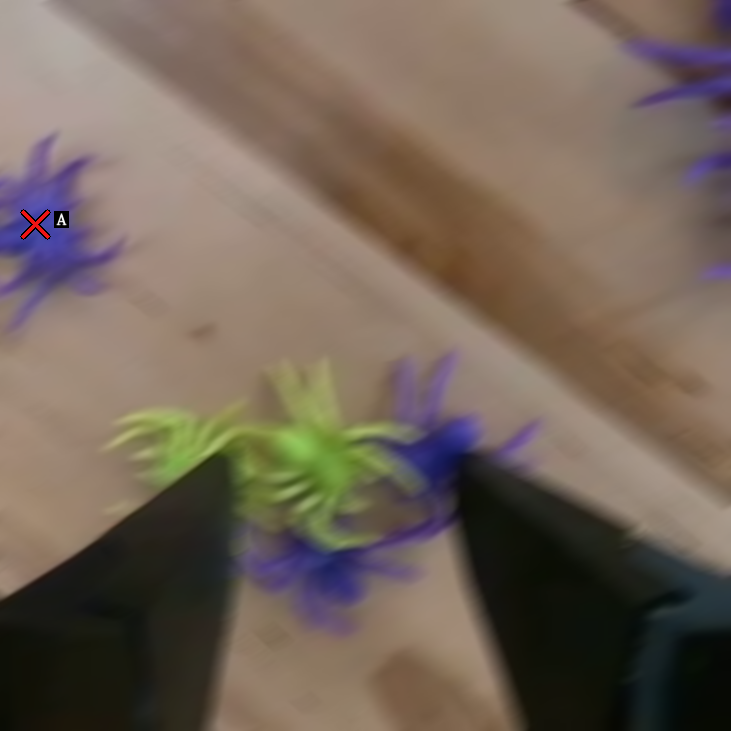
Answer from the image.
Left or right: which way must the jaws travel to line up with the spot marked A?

left

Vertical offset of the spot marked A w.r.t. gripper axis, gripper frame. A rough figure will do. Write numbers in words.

four centimetres up

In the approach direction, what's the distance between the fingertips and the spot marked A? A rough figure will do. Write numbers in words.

two centimetres

